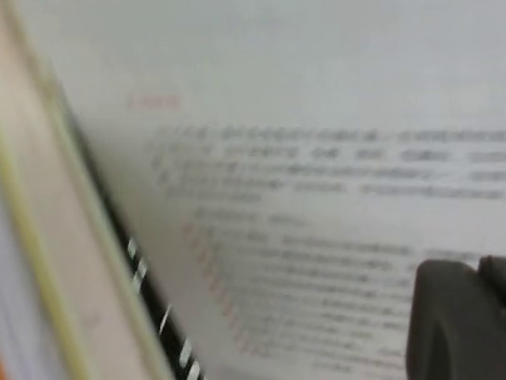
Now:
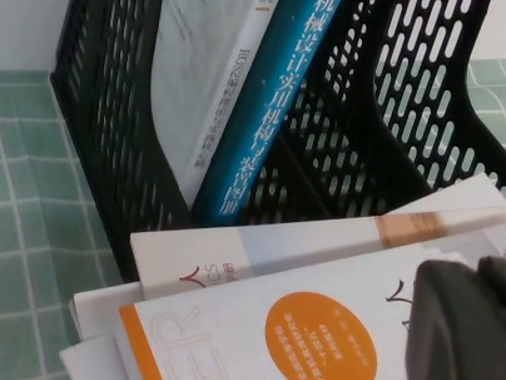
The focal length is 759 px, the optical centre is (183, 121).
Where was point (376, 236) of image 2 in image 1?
out of view
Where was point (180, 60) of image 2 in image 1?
out of view
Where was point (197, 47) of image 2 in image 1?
out of view
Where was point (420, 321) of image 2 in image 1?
on the gripper
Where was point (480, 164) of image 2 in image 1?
out of view
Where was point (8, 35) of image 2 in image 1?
out of view
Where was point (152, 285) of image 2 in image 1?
out of view
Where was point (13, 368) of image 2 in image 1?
out of view
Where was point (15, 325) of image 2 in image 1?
out of view
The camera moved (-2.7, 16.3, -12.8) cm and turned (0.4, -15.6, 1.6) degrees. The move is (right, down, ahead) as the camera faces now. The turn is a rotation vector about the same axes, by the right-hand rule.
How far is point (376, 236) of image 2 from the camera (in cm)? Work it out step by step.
In image 1: out of view, so can't triangulate
Depth ≈ 41.7 cm
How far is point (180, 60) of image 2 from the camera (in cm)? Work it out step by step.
In image 1: out of view, so can't triangulate
Depth ≈ 40.2 cm
